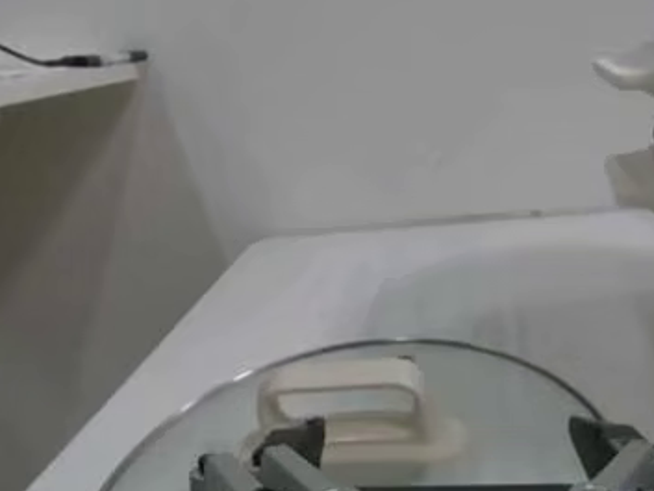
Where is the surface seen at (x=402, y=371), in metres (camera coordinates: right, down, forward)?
(0.037, 0.062, 0.293)

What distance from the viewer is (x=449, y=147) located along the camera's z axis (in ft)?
2.184

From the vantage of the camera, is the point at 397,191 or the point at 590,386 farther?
the point at 397,191

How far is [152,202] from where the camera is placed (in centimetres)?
76.3

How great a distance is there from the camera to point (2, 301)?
0.853m

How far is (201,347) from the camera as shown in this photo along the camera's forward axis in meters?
0.507

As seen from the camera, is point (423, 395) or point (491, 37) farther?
point (491, 37)

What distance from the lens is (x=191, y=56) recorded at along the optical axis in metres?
0.696

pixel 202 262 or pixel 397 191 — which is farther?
pixel 202 262

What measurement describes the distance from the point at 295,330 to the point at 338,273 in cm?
11.3

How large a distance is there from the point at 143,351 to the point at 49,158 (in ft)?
0.860

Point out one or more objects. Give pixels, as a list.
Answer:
- glass lid (377, 441)

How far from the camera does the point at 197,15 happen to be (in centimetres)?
68.0

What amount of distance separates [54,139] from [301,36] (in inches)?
12.44

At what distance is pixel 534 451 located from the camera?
0.312 meters

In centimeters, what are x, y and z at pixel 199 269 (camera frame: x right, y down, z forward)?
(-15.4, 3.1, 78.1)

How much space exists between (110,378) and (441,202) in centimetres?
51.2

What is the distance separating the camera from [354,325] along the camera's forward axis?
19.48 inches
